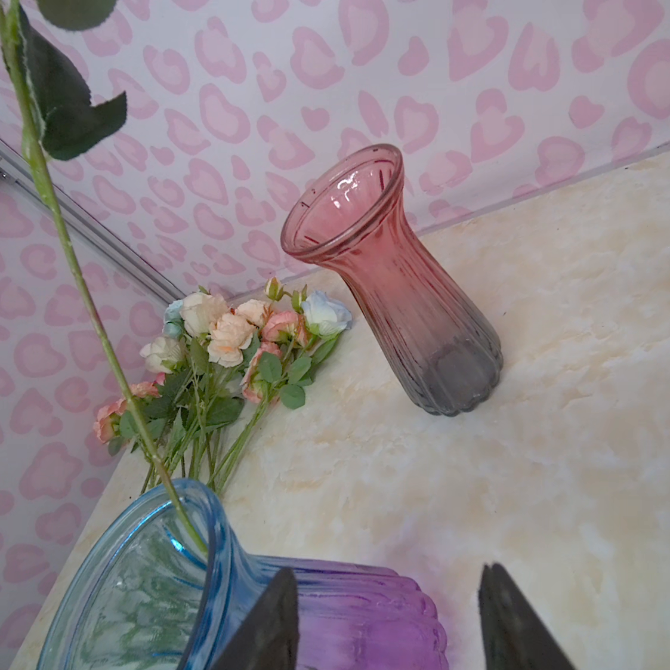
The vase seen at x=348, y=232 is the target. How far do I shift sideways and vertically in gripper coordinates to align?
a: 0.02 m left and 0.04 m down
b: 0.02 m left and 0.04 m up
b
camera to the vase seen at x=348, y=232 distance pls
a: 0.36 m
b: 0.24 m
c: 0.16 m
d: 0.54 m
b
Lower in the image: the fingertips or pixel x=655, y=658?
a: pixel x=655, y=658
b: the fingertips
a
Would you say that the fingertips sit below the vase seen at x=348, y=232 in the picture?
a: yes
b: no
a
